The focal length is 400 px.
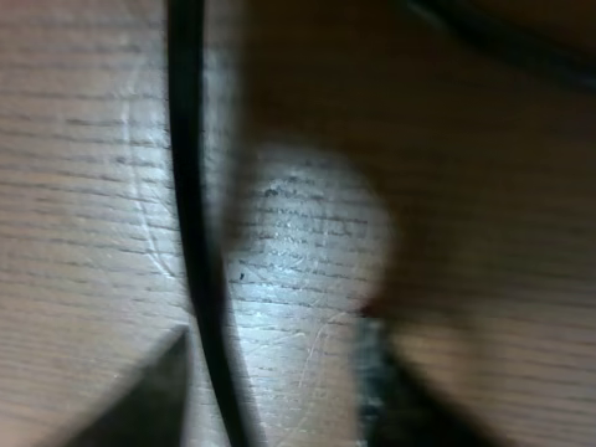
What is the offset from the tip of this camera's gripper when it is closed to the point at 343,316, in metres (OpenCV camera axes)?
(0.019, -0.013, 0.001)

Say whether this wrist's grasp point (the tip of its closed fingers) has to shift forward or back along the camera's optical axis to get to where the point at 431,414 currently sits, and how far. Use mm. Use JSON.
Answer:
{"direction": "back", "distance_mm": 35}

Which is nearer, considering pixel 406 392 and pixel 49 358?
pixel 406 392

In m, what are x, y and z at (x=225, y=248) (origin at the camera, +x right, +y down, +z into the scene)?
(-0.016, 0.005, 0.086)

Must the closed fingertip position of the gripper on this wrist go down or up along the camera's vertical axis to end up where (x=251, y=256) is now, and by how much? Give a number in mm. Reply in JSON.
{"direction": "up", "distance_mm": 27}

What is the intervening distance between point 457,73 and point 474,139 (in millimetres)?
12

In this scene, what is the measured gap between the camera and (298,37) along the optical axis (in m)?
0.060

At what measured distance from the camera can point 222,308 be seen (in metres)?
0.098

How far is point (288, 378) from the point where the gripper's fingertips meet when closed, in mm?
21

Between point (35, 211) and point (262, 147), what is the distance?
5.4 cm

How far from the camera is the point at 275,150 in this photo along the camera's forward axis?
72 mm

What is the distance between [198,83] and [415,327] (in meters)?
0.072

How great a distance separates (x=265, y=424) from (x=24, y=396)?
0.086m

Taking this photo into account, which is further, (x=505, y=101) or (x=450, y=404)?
(x=450, y=404)

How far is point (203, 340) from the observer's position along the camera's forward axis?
0.105m

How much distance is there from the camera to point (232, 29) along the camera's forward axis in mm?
60

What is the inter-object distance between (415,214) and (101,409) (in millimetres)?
124

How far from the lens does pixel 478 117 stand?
66 mm

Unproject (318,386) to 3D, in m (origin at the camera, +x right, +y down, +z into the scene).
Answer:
(0.006, 0.046, 0.114)

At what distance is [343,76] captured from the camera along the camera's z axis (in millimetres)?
63

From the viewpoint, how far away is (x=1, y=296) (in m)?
0.101

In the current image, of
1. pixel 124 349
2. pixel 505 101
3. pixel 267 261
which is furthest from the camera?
pixel 124 349

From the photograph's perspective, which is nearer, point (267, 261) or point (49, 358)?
point (267, 261)

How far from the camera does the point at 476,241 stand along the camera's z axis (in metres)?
0.081

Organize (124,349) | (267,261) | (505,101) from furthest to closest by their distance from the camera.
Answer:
(124,349) > (267,261) > (505,101)

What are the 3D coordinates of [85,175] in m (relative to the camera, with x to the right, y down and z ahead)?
(-0.043, -0.010, 0.077)

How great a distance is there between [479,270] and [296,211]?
39 mm
